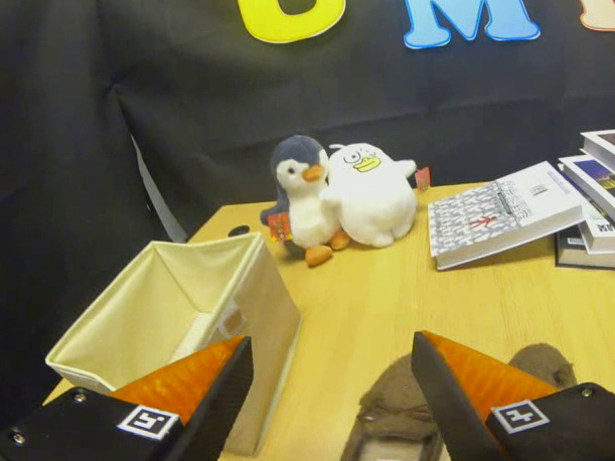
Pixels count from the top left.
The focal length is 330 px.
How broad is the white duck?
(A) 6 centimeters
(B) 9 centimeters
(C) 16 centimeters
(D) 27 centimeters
(C) 16 centimeters
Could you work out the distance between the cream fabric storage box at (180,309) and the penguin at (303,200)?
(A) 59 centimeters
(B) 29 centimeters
(B) 29 centimeters
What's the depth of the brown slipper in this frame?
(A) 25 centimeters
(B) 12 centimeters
(A) 25 centimeters
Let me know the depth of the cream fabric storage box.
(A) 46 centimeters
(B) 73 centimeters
(A) 46 centimeters
